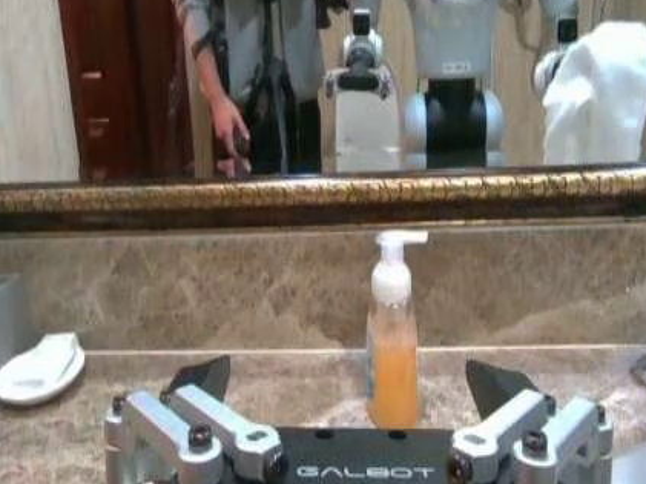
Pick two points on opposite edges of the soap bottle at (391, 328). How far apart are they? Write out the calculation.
Real size ≈ 4.1 cm
Edges: (366, 327), (416, 330)
Apparent size = √((416 − 366)² + (330 − 327)²) = 50 px
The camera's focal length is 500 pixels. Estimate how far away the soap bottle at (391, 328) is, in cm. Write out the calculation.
Depth = focal length × real size / apparent size = 500 × 4.1 / 50 = 41.0 cm
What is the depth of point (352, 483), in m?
0.115
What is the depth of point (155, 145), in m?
1.618
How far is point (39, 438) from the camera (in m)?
0.433
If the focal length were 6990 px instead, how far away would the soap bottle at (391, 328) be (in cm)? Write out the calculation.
Depth = focal length × real size / apparent size = 6990 × 4.1 / 50 = 573.2 cm
